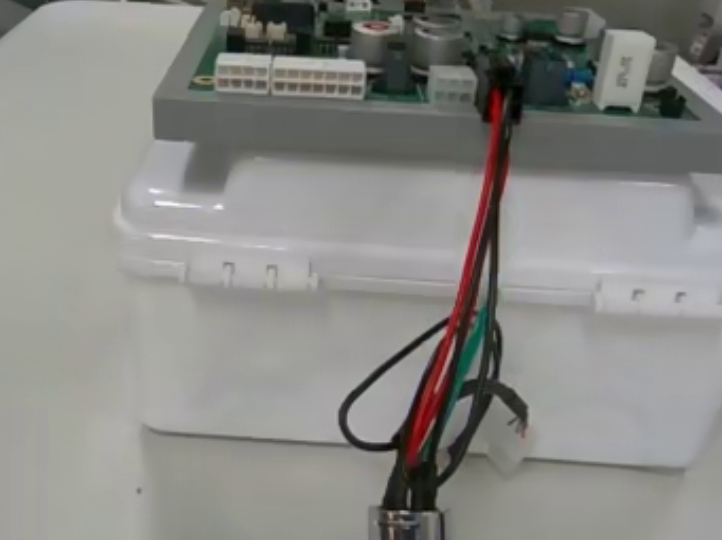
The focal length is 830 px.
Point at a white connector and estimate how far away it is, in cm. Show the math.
Position in the image: (312, 77)
Edge pixels: (271, 74), (364, 80)
Span in pixels = √((364 − 271)² + (80 − 74)²) = 93 px
Actual span ≈ 3.2 cm
Depth = focal length × actual span ÷ span in pixels = 830 × 3.2 ÷ 93 = 28.6 cm
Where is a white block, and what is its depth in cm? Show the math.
Position in the image: (623, 73)
Edge pixels: (615, 107), (632, 30)
Span in pixels = √((632 − 615)² + (107 − 30)²) = 79 px
Actual span ≈ 2.5 cm
Depth = focal length × actual span ÷ span in pixels = 830 × 2.5 ÷ 79 = 26.3 cm
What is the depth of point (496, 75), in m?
0.280
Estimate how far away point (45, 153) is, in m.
0.592
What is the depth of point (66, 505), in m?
0.305
